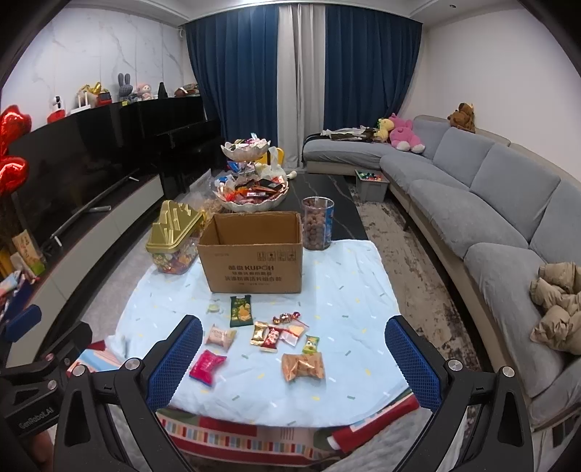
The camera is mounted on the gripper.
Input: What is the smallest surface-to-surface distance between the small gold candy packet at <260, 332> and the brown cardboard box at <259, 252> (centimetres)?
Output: about 8.5 cm
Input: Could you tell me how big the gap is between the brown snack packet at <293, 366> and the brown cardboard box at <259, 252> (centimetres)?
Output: about 16.9 cm
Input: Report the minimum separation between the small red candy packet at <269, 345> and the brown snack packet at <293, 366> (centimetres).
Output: about 2.6 cm
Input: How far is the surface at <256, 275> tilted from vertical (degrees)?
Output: about 2 deg
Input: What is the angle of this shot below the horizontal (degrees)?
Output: about 33 deg
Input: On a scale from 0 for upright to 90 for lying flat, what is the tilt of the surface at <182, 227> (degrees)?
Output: about 36 deg
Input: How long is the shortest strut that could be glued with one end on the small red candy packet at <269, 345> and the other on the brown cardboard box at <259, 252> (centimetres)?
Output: about 10.1 cm
